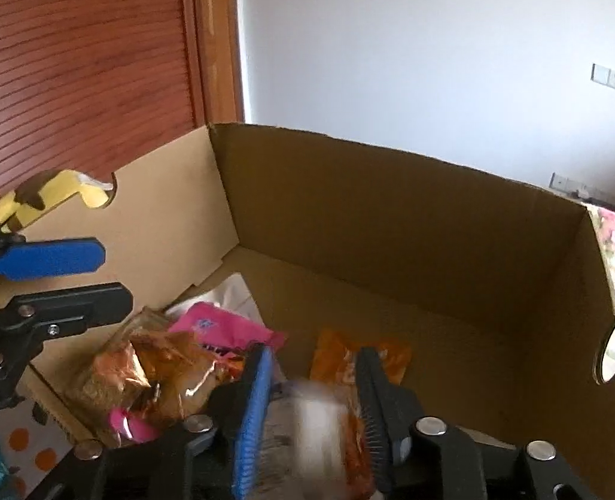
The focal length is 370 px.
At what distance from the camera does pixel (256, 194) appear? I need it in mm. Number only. 312
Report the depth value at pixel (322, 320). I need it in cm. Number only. 28.1
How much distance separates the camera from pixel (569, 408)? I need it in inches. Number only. 4.7
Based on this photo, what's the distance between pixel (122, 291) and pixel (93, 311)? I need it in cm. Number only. 1.6
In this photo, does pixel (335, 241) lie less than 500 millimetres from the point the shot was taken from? Yep
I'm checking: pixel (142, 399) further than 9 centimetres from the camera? Yep
